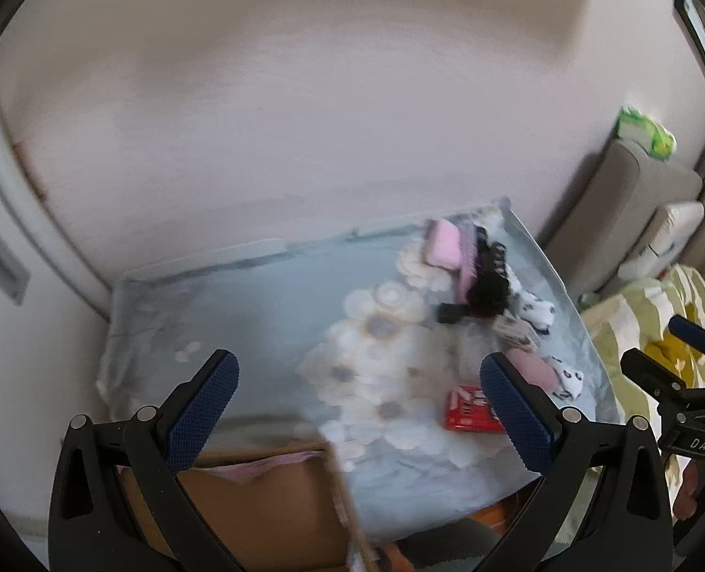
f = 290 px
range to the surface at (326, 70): 233mm
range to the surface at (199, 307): 348mm
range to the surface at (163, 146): 242mm
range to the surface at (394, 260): 416mm
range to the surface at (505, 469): 240mm
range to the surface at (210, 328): 332mm
